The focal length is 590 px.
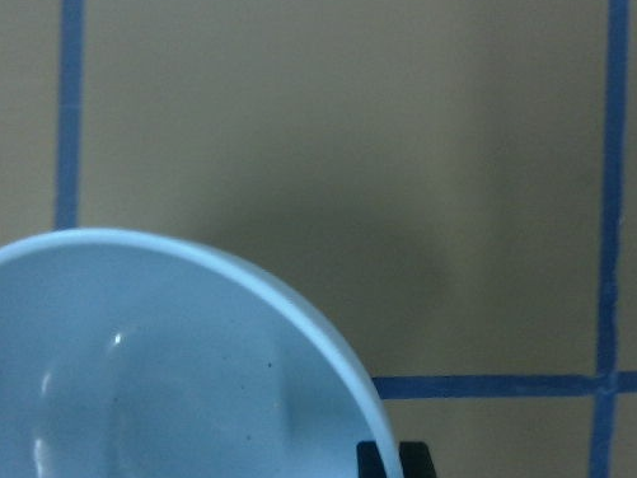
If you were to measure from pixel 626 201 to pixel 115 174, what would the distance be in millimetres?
226

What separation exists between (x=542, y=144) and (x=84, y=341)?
20.3cm

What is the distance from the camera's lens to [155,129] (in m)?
0.260

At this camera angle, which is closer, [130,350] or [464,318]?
[130,350]

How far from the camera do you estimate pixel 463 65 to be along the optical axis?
0.864 ft

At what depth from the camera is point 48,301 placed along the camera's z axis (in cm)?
16.2

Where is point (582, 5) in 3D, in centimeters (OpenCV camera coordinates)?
(11.9, -10.5, 26.6)

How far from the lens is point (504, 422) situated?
0.256m

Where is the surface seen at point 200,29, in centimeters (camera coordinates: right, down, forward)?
(-5.1, -9.0, 26.2)

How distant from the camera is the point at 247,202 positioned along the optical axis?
0.259m

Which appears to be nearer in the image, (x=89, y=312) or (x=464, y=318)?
(x=89, y=312)

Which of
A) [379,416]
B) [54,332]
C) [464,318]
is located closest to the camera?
[379,416]

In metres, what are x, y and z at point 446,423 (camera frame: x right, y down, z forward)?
(0.057, 0.082, 0.255)

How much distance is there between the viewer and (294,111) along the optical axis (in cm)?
26.1

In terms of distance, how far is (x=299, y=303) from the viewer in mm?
152

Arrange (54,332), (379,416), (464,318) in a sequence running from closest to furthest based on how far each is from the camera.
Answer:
(379,416) < (54,332) < (464,318)

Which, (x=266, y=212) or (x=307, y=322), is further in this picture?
(x=266, y=212)

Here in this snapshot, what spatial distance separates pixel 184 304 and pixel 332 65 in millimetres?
135

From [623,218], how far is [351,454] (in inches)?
6.79

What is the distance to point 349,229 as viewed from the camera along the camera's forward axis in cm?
25.9

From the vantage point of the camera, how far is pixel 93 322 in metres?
0.175

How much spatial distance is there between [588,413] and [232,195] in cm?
18.6

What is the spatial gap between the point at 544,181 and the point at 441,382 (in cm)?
10.1
